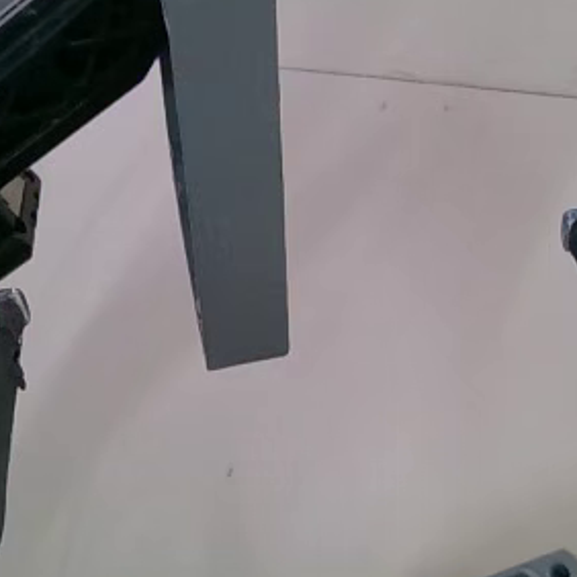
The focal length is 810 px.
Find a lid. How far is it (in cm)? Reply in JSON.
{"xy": [226, 125], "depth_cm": 11.9}
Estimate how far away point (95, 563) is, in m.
0.309
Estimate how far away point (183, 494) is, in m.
0.302
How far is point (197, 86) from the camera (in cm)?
11.4
